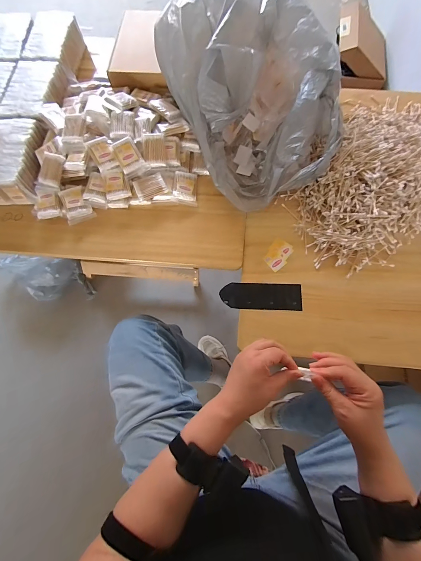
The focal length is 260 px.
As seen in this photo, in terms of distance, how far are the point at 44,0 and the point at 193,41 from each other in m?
1.917

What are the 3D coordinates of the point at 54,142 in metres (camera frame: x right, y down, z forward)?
(-0.381, -0.336, 0.627)

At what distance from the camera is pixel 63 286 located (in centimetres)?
103.4

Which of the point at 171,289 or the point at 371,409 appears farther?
the point at 171,289

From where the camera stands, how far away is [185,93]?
1.960 feet

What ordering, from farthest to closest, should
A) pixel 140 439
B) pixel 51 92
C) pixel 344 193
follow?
pixel 51 92 > pixel 344 193 > pixel 140 439

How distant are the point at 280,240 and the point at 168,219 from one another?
10.74 inches

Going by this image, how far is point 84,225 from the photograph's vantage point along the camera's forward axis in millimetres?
618

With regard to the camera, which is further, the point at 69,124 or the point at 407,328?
the point at 69,124

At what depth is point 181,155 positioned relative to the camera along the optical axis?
0.659m

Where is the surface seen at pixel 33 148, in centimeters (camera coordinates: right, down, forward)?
(-43.9, -32.6, 63.7)

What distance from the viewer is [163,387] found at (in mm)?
528

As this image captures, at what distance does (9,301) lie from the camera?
1021mm

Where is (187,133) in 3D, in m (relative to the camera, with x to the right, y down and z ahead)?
(-0.058, -0.379, 0.663)

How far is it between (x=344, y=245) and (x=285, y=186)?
0.190 meters

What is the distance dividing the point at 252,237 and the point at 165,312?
588 millimetres

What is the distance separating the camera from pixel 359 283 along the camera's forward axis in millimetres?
571

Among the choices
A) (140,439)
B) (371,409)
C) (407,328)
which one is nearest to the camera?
(371,409)

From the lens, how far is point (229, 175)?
616 millimetres

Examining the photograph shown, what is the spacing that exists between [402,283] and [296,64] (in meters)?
0.562

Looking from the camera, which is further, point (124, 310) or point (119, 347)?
point (124, 310)

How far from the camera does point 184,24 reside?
0.559 meters

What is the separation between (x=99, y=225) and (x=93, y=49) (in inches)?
27.29
